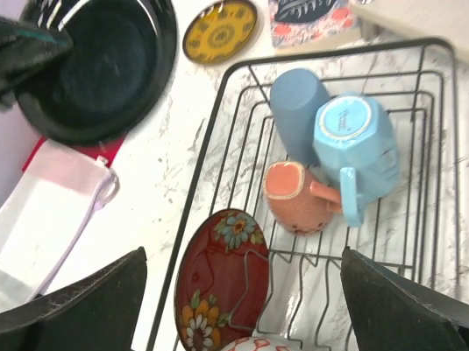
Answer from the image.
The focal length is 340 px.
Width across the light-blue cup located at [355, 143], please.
Approx. 2.8 inches

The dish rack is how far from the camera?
Approx. 15.0 inches

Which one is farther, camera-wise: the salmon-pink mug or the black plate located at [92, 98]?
The salmon-pink mug

